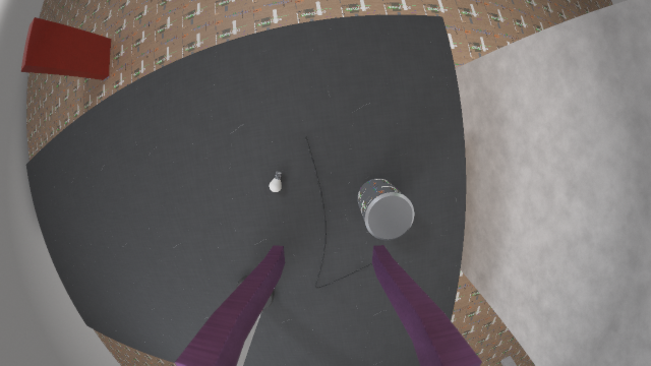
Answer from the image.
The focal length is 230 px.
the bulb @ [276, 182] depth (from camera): 40.5 centimeters
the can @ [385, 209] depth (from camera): 31.6 centimeters
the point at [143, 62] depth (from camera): 115.9 centimeters
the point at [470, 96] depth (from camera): 76.4 centimeters
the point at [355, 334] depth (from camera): 50.4 centimeters
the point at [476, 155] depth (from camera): 80.7 centimeters
